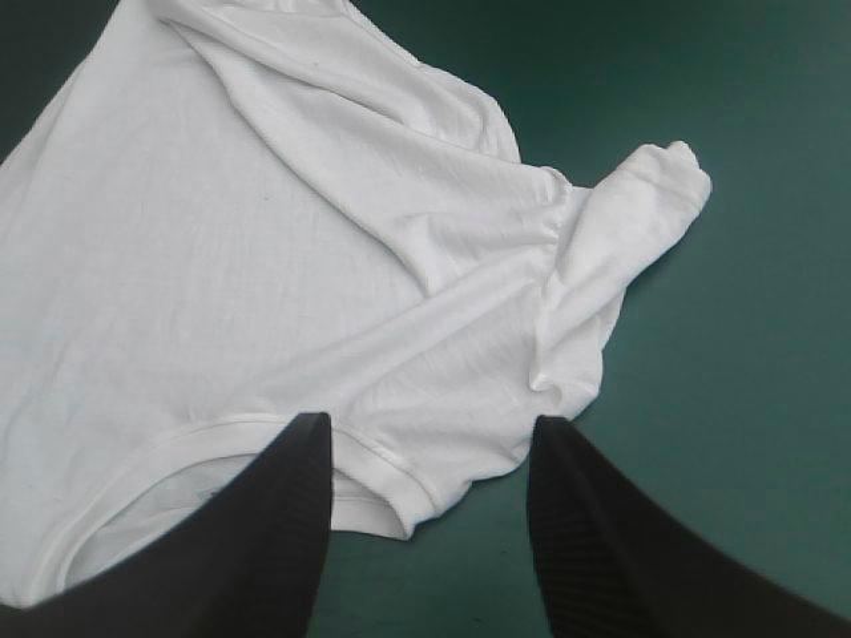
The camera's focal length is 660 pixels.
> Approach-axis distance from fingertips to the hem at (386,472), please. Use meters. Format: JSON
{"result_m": 0.190}
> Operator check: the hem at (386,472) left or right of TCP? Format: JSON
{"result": "left"}
